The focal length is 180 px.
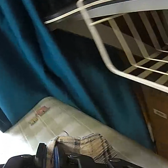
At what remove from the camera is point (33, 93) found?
58.4 cm

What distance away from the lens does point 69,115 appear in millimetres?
486

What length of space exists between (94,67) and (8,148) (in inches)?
13.08

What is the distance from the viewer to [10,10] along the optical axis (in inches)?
13.89

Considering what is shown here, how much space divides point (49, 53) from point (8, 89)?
200 millimetres

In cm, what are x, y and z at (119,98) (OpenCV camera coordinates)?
(11.5, 4.4, 59.1)

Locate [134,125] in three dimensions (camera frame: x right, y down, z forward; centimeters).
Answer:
(17.7, 13.8, 62.7)

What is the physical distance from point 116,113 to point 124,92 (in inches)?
2.69

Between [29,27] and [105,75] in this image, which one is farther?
[105,75]

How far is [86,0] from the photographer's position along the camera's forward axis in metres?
0.182

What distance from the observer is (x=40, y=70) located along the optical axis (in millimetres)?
446

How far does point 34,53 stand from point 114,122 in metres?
0.337

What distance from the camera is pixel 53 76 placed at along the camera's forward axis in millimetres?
467

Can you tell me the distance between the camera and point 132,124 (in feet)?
2.046

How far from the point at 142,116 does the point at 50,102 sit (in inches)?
12.46

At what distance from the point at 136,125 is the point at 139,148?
1.023 ft

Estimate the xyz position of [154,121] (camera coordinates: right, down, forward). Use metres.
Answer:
(0.250, 0.122, 0.616)

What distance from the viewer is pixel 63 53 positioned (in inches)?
14.67

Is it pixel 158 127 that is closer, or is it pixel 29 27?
pixel 29 27

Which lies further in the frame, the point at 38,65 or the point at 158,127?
the point at 158,127

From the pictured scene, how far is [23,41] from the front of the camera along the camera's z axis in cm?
39.8
